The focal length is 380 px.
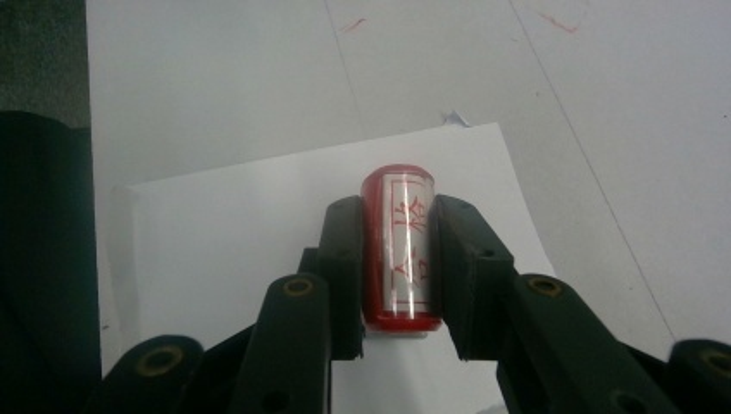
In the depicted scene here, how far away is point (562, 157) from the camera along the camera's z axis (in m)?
0.16

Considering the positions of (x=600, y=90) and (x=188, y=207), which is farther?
(x=600, y=90)

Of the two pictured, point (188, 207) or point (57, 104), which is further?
point (57, 104)

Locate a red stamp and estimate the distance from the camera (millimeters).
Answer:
(397, 250), 88 millimeters

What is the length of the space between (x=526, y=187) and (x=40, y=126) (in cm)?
30.0

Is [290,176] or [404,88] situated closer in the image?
[290,176]

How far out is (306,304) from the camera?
0.07 meters

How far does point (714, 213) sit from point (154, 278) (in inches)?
8.84

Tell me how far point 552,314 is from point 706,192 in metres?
0.15

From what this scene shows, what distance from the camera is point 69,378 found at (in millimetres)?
178

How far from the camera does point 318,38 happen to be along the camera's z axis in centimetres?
17.2

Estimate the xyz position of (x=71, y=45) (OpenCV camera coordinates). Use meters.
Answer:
(-0.666, -0.365, 0.845)

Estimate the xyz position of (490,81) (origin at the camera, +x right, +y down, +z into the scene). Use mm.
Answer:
(58, -57, 171)

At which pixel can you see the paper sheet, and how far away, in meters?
(259, 214), 0.139 meters

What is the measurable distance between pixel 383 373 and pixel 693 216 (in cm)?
14.5

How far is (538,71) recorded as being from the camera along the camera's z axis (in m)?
0.17

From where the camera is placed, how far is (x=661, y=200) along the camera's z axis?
0.16m

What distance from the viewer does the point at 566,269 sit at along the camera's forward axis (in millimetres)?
145

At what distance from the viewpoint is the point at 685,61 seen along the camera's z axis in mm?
184
